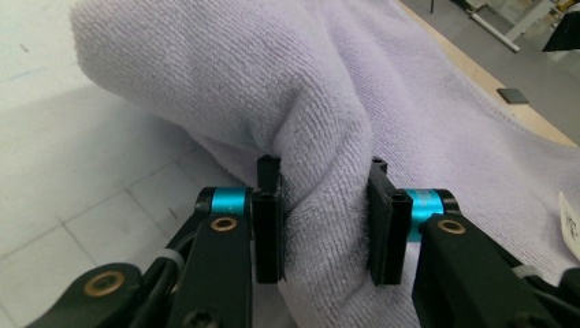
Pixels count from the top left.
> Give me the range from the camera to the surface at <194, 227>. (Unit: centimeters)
About 7 cm
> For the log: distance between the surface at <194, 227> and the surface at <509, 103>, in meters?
About 0.36 m
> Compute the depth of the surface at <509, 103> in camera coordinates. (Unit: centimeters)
About 31 cm
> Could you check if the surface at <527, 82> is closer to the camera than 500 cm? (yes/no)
Yes
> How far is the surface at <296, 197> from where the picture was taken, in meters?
About 0.08 m
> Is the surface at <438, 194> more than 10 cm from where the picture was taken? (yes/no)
No
